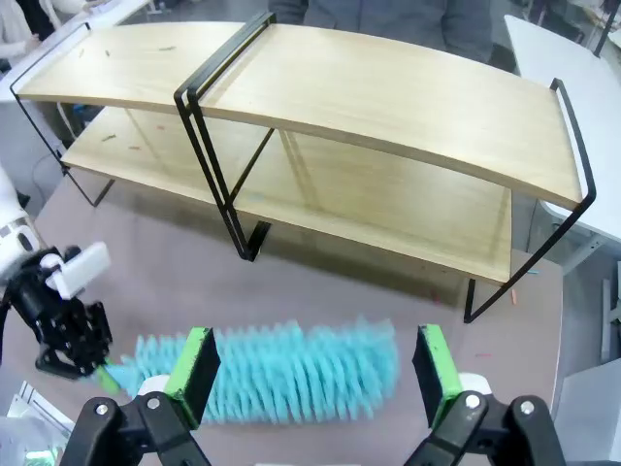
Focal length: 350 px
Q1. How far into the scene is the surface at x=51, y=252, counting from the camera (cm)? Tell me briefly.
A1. The surface at x=51, y=252 has a depth from the camera of 31.1 centimetres.

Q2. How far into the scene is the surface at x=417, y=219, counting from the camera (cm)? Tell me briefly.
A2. The surface at x=417, y=219 has a depth from the camera of 46.5 centimetres.

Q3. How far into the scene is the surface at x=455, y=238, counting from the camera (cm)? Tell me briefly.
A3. The surface at x=455, y=238 has a depth from the camera of 44.9 centimetres.

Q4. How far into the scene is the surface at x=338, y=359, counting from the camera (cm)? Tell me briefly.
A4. The surface at x=338, y=359 has a depth from the camera of 34.0 centimetres.

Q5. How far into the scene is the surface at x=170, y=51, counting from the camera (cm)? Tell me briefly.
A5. The surface at x=170, y=51 has a depth from the camera of 40.0 centimetres.

